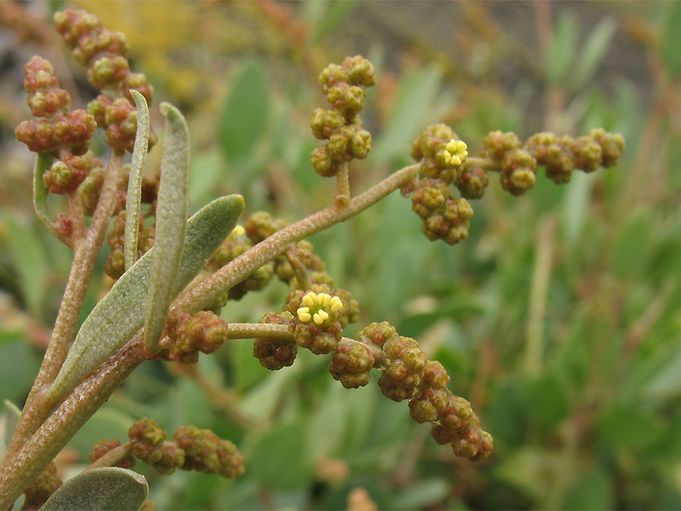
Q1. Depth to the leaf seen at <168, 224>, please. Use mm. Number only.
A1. 91

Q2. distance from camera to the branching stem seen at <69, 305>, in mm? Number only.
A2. 102

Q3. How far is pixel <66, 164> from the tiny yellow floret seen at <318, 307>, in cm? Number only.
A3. 3.1

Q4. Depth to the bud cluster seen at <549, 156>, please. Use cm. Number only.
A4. 11.6

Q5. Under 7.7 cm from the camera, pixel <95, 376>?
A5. no

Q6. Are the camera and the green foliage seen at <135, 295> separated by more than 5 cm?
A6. yes

